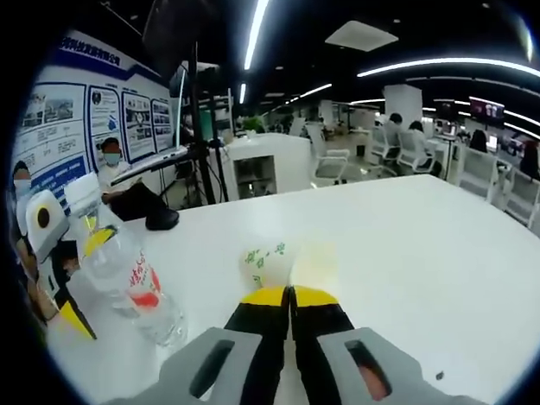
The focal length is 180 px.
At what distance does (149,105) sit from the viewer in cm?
241.5

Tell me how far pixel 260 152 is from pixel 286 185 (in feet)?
1.52

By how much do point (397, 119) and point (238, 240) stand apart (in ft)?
11.71

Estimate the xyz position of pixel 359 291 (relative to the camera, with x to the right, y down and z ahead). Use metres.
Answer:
(0.104, 0.106, 0.179)

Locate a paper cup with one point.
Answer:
(266, 265)

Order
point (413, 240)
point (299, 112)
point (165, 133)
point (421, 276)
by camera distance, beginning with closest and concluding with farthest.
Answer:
point (421, 276)
point (413, 240)
point (165, 133)
point (299, 112)

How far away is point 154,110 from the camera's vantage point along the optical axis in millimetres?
2628

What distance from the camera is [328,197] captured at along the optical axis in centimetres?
43.5

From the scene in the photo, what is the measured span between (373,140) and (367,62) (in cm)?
227.2

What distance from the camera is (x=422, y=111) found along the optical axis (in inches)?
119.22

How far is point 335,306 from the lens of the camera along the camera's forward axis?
81mm

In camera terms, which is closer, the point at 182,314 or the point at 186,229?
the point at 182,314

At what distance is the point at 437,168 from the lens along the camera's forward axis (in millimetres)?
2248

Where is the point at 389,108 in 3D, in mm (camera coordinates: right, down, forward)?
(3113, -2561, 3655)

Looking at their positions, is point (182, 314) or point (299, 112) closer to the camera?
point (182, 314)

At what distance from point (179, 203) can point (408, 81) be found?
5.91 m

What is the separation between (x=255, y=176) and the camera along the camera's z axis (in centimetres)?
225.9

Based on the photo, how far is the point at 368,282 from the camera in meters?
0.19
